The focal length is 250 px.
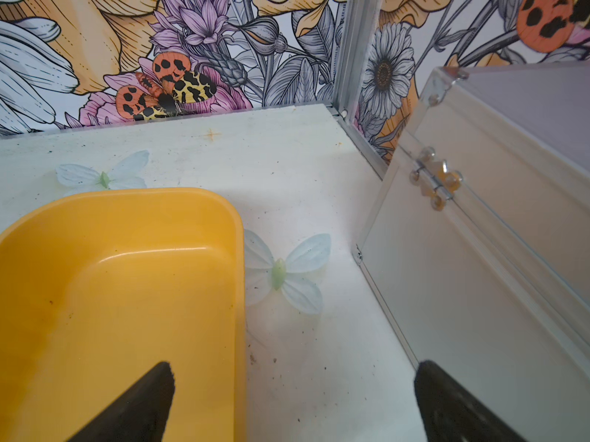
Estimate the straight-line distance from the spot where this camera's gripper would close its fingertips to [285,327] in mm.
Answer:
116

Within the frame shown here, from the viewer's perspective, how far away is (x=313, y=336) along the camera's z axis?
0.200m

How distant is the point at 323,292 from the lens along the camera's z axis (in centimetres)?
22.5

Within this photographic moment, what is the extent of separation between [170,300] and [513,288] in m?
0.230

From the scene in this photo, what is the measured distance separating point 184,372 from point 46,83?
1.375 feet

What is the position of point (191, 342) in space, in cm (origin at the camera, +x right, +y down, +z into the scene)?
(-8.0, 8.9, 18.9)

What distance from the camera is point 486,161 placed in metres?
0.115

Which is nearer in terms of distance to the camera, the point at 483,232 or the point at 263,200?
the point at 483,232

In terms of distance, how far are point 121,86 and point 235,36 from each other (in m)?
0.183

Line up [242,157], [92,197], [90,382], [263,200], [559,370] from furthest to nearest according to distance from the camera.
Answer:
1. [242,157]
2. [263,200]
3. [92,197]
4. [90,382]
5. [559,370]

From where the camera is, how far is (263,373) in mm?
182

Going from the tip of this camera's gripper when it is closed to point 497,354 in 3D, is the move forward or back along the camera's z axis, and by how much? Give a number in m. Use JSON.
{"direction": "forward", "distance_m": 0.032}

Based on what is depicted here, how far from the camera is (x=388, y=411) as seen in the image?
0.171 meters

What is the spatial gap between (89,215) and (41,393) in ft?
0.391

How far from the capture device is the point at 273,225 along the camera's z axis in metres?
0.272

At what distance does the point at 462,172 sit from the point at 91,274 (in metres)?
0.288

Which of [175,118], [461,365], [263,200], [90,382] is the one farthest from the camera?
[175,118]

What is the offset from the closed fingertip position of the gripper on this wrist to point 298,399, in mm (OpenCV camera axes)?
(3, 65, 81)

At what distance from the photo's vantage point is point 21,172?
302mm

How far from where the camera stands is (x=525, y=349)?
0.111m

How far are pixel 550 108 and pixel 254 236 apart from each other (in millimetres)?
225

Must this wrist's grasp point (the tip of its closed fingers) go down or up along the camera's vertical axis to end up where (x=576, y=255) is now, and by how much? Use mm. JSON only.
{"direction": "up", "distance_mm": 43}

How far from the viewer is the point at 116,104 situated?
0.393m

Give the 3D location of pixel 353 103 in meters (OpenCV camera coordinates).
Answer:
(0.111, -0.209, 0.486)

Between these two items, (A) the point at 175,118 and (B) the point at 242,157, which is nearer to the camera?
(B) the point at 242,157

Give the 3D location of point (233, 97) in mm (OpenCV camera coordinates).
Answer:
(-107, -201, 444)

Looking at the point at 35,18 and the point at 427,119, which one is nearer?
the point at 427,119
